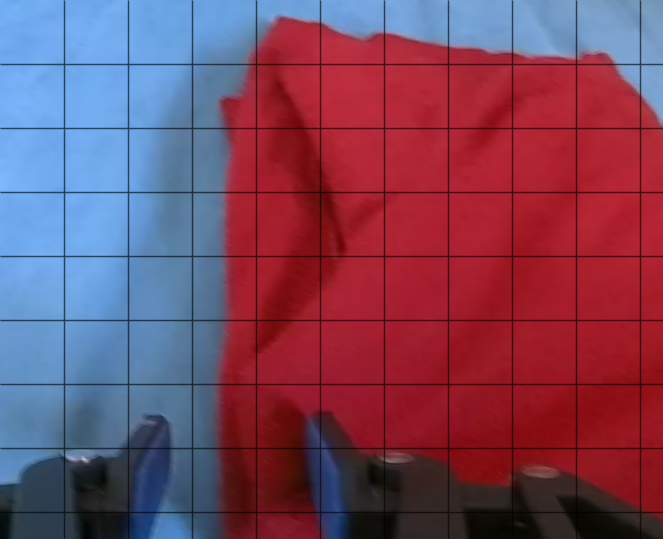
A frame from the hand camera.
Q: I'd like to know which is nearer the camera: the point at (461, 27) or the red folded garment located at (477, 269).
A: the red folded garment located at (477, 269)
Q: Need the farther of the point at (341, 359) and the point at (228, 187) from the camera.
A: the point at (228, 187)
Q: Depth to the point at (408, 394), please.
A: 17.6 cm
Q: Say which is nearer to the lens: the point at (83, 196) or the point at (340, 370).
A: the point at (340, 370)
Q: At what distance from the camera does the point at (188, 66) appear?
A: 29.7 cm
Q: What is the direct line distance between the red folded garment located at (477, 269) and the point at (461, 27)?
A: 26.2 cm
